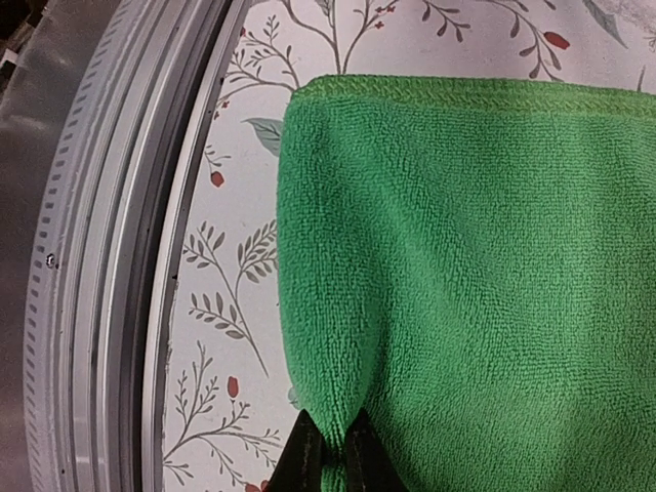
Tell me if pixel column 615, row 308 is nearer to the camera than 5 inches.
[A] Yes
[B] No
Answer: [A] Yes
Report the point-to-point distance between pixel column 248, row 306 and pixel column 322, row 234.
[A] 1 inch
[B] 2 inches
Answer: [B] 2 inches
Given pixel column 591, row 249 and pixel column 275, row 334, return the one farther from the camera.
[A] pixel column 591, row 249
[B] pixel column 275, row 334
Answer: [B] pixel column 275, row 334
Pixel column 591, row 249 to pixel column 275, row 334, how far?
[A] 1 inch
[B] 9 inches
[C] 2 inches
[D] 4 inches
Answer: [D] 4 inches
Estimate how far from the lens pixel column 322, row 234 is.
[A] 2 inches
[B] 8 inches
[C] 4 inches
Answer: [C] 4 inches
